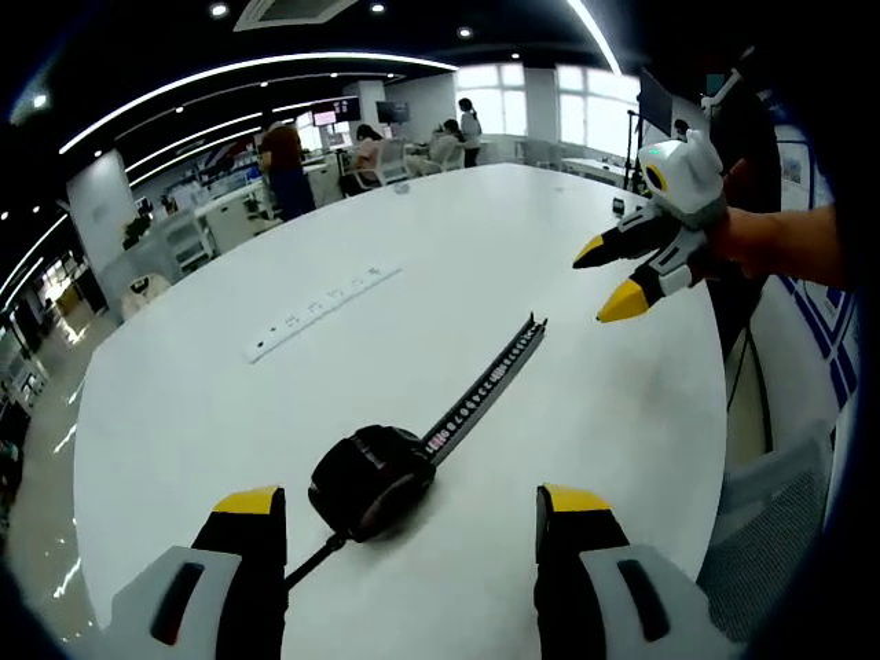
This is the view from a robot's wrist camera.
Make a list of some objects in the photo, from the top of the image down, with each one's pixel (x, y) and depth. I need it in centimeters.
black monitor: [344, 110], 252.4 cm
black monitor: [387, 112], 292.9 cm
white office chair: [454, 161], 309.0 cm
white office chair: [389, 169], 263.7 cm
white ruler: [294, 322], 40.8 cm
small black object: [370, 479], 15.5 cm
black tape measure: [370, 479], 15.5 cm

